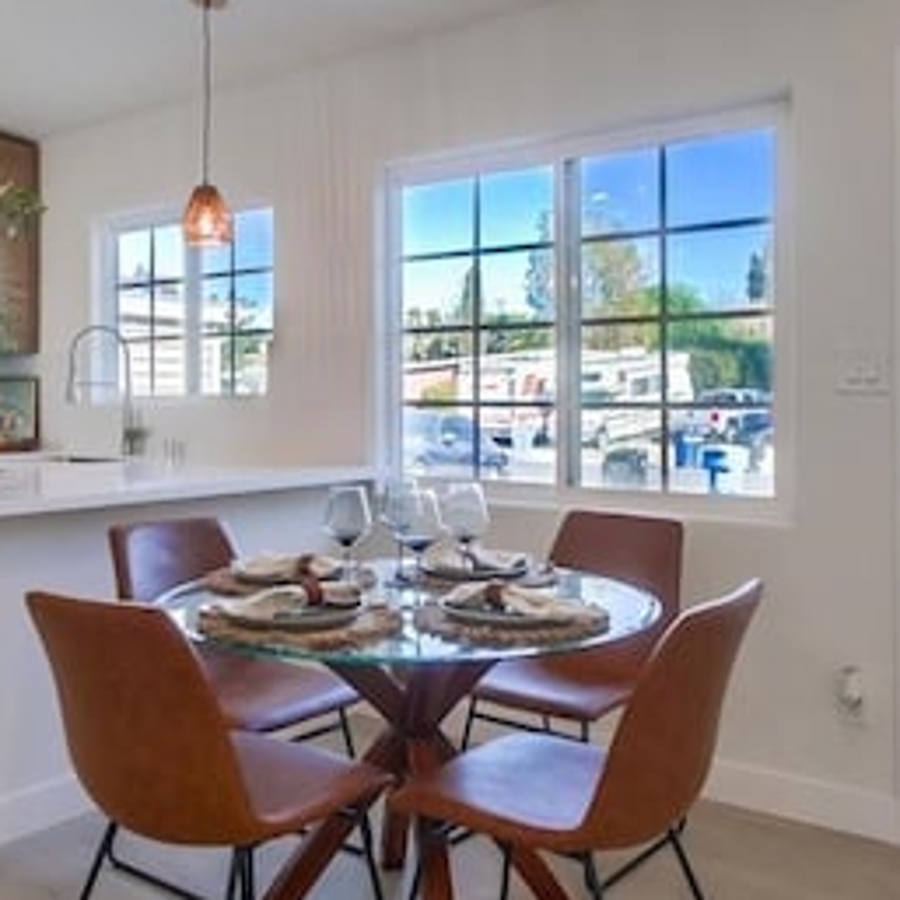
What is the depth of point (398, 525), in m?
2.283
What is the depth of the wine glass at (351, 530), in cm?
225.2
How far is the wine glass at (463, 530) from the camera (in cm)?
225.8
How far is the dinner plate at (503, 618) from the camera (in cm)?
185.5
